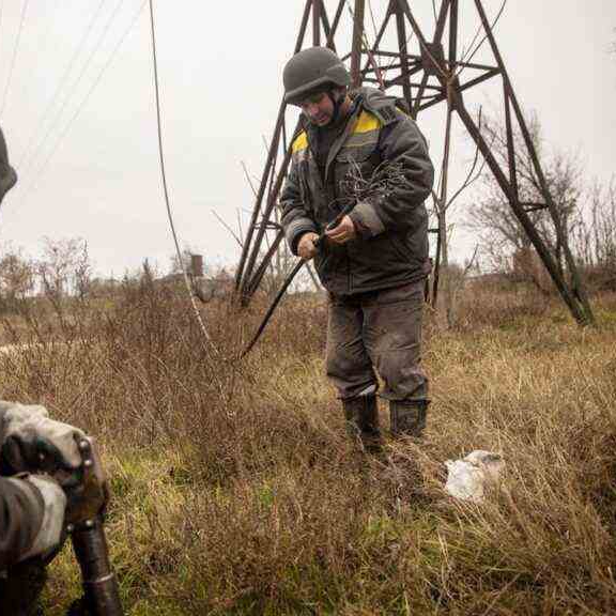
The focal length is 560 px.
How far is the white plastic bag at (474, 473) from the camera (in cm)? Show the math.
Opposite edges: (444, 465), (505, 465)
Real span ≈ 24.5 cm
Span in pixels = 505 − 444 = 61 px
Depth = focal length × real span / span in pixels = 560 × 24.5 / 61 = 224.9 cm
